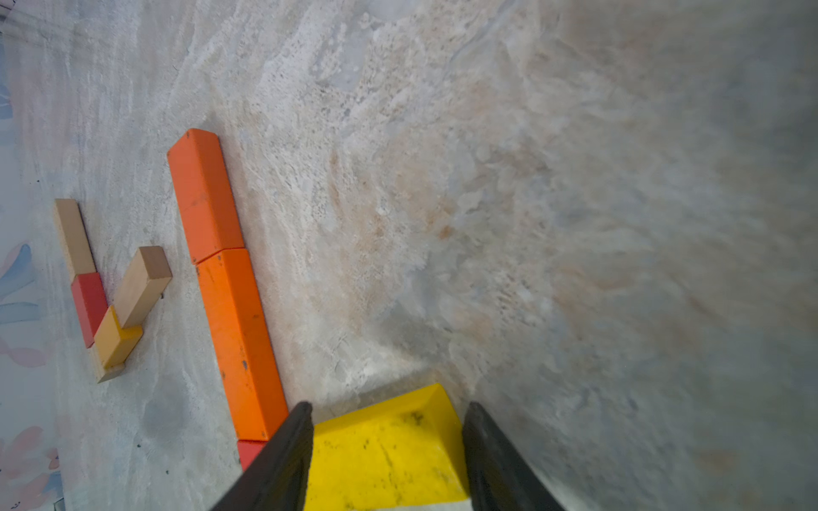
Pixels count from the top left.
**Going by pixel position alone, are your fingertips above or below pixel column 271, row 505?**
above

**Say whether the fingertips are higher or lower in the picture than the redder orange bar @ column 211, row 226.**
lower

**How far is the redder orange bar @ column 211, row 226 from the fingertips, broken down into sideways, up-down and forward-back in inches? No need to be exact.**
left 4 inches, up 1 inch and forward 3 inches

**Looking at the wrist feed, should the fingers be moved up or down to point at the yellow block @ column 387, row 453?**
down

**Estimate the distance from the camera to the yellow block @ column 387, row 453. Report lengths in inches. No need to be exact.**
4 inches

